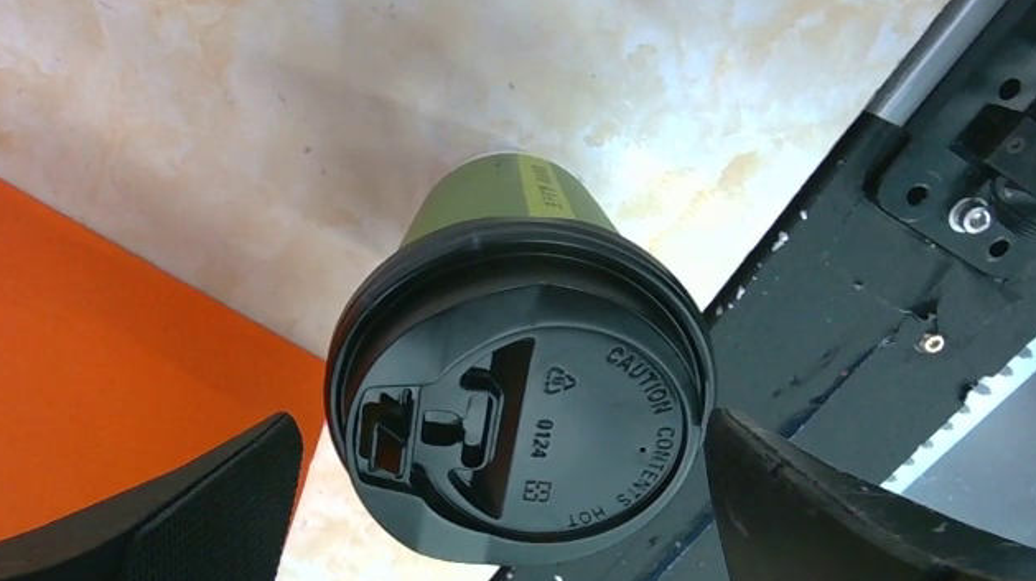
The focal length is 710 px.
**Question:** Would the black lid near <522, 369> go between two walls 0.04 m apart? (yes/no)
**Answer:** no

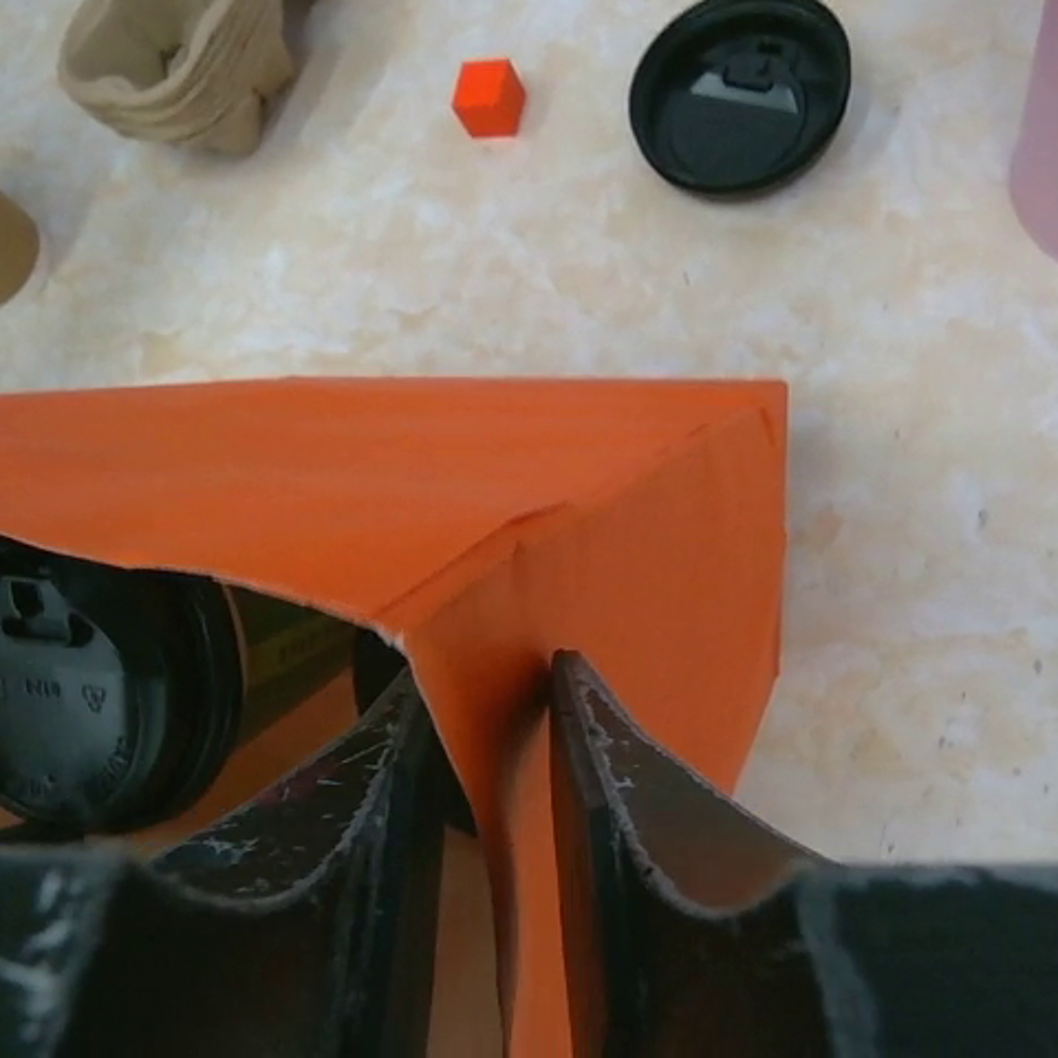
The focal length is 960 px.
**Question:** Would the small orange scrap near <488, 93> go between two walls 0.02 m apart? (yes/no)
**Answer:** no

